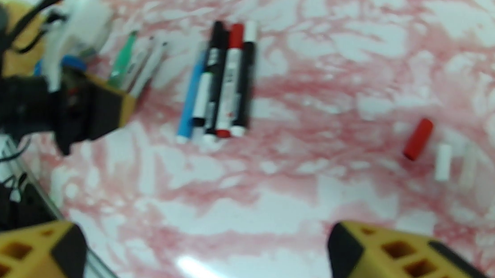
(1) Which piece, right or left, would the short red cylindrical plastic cap at pixel [416, 143] land in if the picture were sliced top to bottom at a point between the short red cylindrical plastic cap at pixel [416, 143] and the white cap at pixel [251, 26]?
Solution: right
(2) In a NumPy image array indexed as img[row, col] with row 0 at the top, is the row index of the white cap at pixel [251, 26] smaller than that of the short red cylindrical plastic cap at pixel [416, 143]?
Solution: yes
(3) An instruction says 'move ___ from the white cap at pixel [251, 26] to reach the short red cylindrical plastic cap at pixel [416, 143]' in the camera's view. Which word would make it wrong, right or left?
Solution: left
(4) If the short red cylindrical plastic cap at pixel [416, 143] is ranked as less distant from the camera than the white cap at pixel [251, 26], is that ranking wrong or correct?
Solution: correct
(5) Measuring in pixels up from the bottom edge of the photo, is the white cap at pixel [251, 26] at a greater height than the short red cylindrical plastic cap at pixel [416, 143]?
Solution: yes
